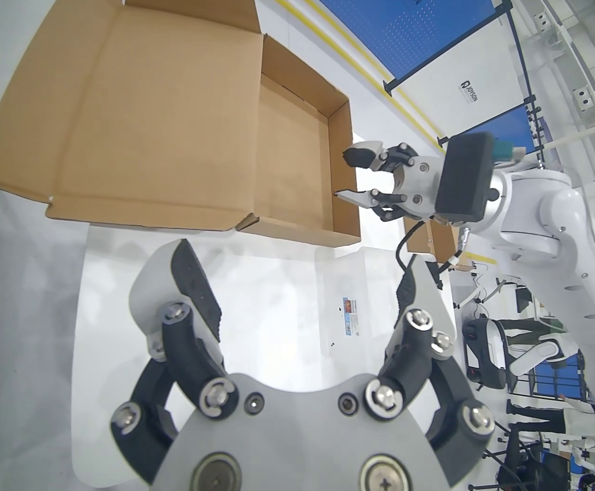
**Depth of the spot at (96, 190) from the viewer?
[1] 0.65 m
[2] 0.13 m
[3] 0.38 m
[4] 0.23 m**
4

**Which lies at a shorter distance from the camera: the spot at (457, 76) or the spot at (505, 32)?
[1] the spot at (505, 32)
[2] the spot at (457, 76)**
1

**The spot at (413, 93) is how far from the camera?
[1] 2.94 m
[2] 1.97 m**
1

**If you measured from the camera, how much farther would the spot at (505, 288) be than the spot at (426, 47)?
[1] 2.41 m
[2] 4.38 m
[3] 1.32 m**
3

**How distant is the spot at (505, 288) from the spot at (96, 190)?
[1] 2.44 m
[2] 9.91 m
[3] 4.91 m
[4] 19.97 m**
3

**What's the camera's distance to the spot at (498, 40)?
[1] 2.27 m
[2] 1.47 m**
1

